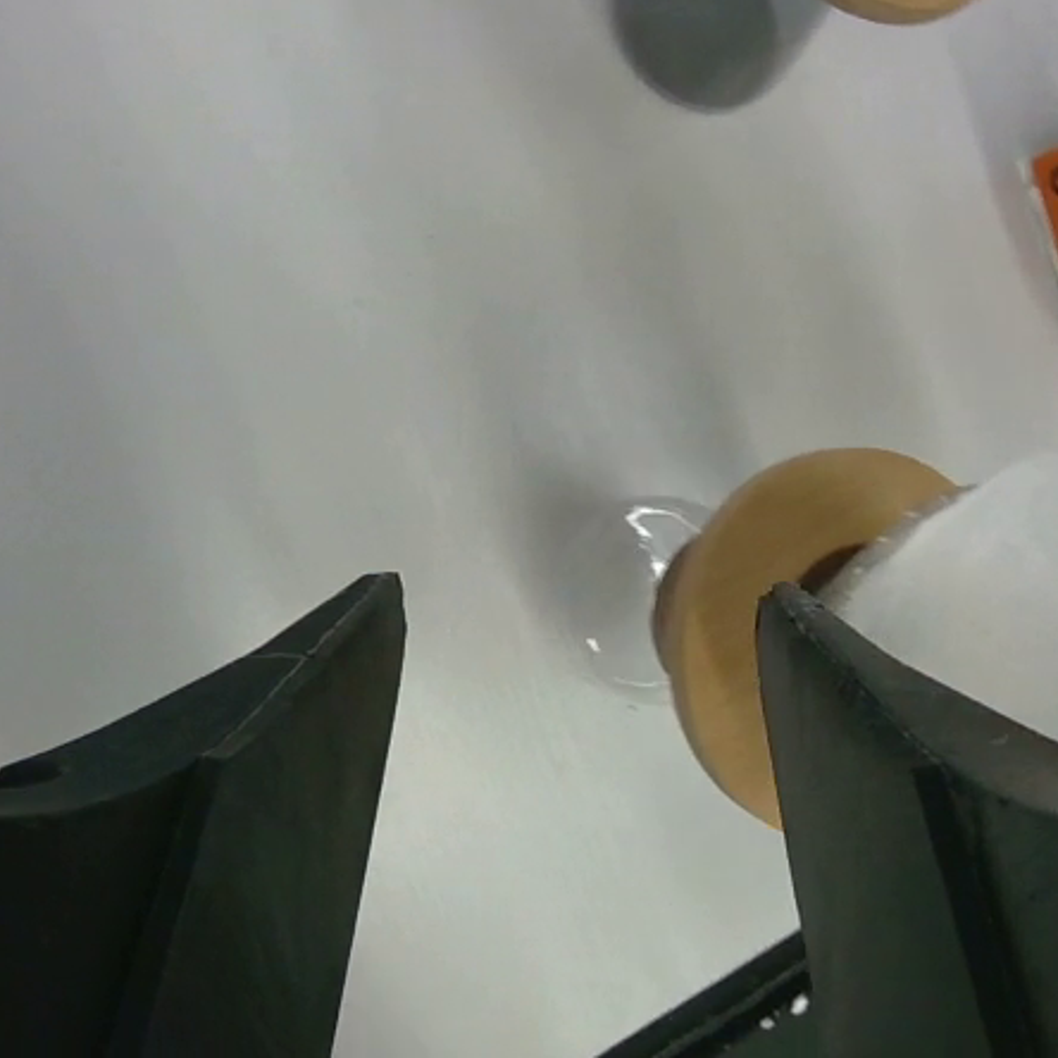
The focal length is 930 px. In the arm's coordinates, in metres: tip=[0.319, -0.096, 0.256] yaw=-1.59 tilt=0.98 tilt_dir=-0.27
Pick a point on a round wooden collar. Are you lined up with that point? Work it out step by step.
Round wooden collar: pixel (813, 508)
Where the gripper would land if it went straight down: (380, 574)
Offset right in the picture ≈ 0.109 m
Offset up in the picture ≈ 0.021 m
Picture right, in the arm's axes = (cos(yaw), sin(yaw)) = (cos(-1.59), sin(-1.59)) = (-0.019, -1.000)
Picture up, in the arm's axes = (-sin(yaw), cos(yaw)) = (1.000, -0.019)
Move = offset right × picture right + offset up × picture up = 0.109 × (-0.019, -1.000) + 0.021 × (1.000, -0.019) = (0.019, -0.109) m
Goal = tip + move = (0.319, -0.096) + (0.019, -0.109) = (0.338, -0.205) m
Length of the move = √(0.019² + (-0.109)²) = 0.111 m
Lined up (within 0.02 m)? 0.111 ≥ 0.02, so no
